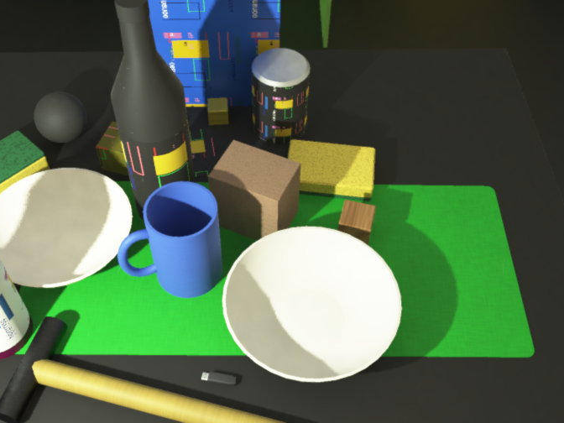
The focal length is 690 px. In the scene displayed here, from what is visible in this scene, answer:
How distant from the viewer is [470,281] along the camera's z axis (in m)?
0.81

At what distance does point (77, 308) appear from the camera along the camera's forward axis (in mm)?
773

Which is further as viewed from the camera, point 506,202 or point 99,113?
point 99,113

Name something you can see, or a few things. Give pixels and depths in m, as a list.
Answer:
- block (357, 220): 0.810 m
- bowl (311, 304): 0.778 m
- sponge (2, 166): 0.856 m
- plug (219, 378): 0.718 m

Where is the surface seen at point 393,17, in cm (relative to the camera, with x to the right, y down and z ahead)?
(42.4, -74.1, 262.0)

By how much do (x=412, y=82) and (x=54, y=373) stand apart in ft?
2.10

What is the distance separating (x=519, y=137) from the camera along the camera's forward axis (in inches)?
37.64

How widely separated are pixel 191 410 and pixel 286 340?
0.13 m

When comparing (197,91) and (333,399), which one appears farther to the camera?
(197,91)

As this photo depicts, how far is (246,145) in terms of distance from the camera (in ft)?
2.66

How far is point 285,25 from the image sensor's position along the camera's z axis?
8.443 ft

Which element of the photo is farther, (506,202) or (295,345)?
(506,202)

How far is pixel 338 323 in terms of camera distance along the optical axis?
2.505ft

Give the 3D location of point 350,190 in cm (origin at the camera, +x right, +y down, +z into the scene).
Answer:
(8.6, -2.6, 86.5)

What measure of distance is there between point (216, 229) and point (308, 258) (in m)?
0.13

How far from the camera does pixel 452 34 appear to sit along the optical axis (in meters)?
2.56

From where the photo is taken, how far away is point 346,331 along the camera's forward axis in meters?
0.76

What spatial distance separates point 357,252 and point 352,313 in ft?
0.23
